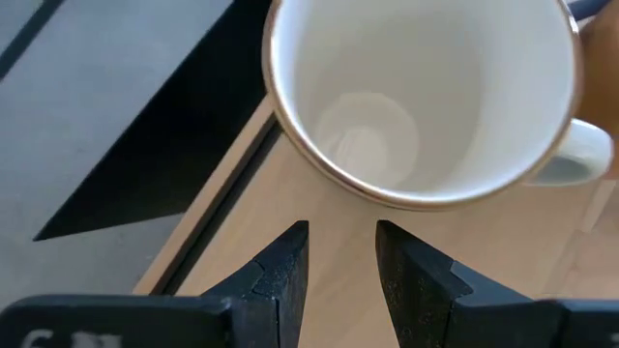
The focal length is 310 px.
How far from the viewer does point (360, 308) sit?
0.195 metres

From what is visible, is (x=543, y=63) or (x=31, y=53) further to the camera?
(x=31, y=53)

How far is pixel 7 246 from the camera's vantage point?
3.389 ft

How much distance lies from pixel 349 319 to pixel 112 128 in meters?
1.204

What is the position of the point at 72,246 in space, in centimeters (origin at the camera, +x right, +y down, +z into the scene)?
(-79.5, 23.2, 102.5)

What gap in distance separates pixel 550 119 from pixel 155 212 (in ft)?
2.200

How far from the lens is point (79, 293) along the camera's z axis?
100.2 cm

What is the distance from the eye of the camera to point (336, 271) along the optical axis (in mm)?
198

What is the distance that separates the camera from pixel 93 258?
101.5 centimetres

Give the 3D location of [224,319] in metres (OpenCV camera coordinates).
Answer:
(-0.010, 0.016, 0.035)

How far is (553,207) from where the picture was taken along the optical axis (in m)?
0.203

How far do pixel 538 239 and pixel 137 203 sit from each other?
22.15 inches

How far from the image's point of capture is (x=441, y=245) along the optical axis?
0.656 ft

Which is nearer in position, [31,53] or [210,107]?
[210,107]

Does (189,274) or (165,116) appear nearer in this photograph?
(189,274)

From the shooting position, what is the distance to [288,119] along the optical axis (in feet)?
0.293

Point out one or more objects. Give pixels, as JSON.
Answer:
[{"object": "white coffee mug", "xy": [416, 87]}]

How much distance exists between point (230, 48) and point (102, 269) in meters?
0.930
